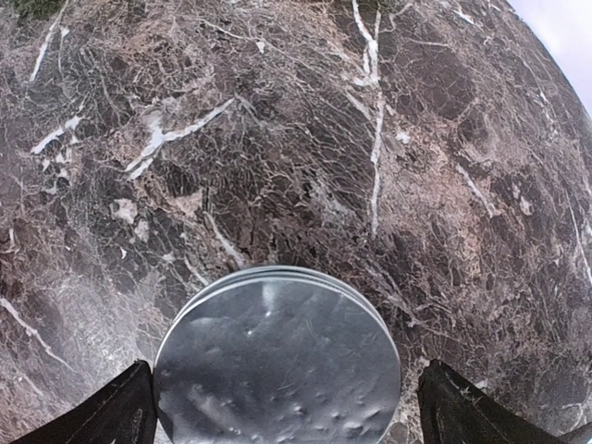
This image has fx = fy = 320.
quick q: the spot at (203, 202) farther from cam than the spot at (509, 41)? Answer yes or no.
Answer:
no
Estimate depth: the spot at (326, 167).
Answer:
16.6 centimeters
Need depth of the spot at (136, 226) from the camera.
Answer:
15.2 centimeters
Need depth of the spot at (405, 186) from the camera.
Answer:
17.1 centimeters
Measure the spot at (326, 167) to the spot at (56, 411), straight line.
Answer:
21.9 centimeters
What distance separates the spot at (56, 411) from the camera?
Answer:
13.4 centimeters
